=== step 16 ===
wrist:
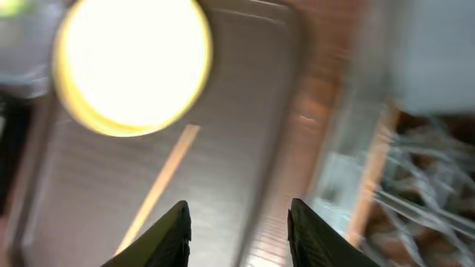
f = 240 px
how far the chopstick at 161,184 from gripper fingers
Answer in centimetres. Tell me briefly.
Close to 21.3 cm.
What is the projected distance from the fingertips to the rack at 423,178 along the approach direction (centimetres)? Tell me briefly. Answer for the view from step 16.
Roughly 12.2 cm ahead of the tips.
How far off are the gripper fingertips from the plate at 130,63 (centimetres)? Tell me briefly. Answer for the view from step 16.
That's about 26.3 cm.
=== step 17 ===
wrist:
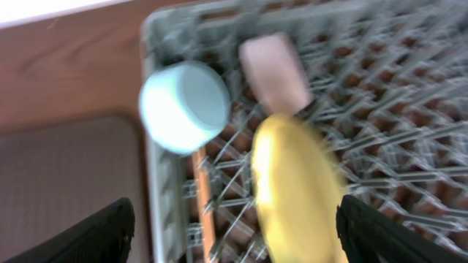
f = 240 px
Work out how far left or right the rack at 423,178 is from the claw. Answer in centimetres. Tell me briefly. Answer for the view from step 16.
It comes to 18.2 cm to the right.
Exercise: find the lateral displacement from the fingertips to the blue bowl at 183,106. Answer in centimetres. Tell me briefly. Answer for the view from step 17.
5.6 cm to the left, more or less.
